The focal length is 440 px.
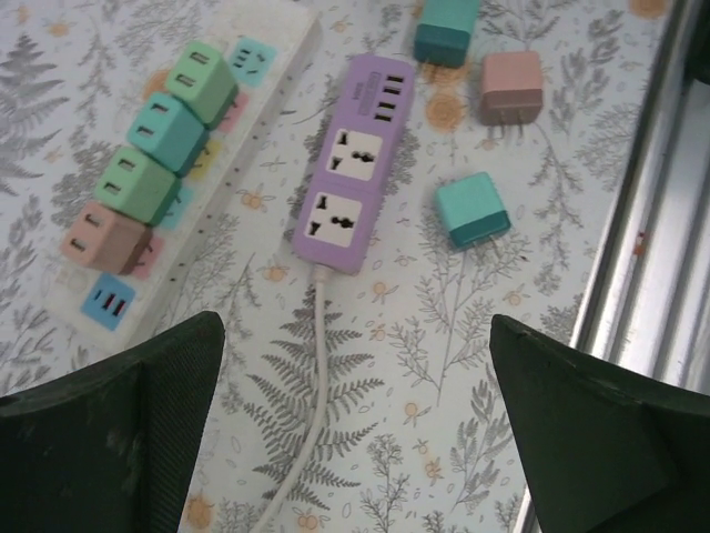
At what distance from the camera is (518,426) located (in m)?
0.12

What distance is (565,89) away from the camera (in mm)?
328

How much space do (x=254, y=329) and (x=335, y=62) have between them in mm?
226

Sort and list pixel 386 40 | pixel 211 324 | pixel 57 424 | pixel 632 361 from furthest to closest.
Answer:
pixel 386 40
pixel 632 361
pixel 211 324
pixel 57 424

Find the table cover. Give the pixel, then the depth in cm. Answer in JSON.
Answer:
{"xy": [423, 366], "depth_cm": 31.1}

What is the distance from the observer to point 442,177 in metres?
0.33

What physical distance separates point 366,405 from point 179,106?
24.1cm

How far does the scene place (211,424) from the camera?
0.33 m

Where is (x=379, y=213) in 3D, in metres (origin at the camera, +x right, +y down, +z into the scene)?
(0.022, -0.041, 0.332)

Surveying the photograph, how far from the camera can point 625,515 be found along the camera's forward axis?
7.5 cm

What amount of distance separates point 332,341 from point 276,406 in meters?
0.06

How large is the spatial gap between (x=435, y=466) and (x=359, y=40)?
1.098 feet

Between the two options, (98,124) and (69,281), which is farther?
(98,124)

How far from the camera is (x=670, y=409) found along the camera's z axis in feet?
0.22

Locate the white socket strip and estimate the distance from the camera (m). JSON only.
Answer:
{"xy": [283, 39], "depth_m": 0.332}

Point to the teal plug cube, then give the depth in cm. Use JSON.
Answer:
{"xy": [472, 208], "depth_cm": 29.7}

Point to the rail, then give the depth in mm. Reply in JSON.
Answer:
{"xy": [656, 244], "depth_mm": 303}

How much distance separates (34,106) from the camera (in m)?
0.39

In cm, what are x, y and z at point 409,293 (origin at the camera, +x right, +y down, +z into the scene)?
(4.4, 1.9, 32.0)

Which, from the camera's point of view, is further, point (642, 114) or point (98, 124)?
point (98, 124)

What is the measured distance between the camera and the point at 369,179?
12.04 inches
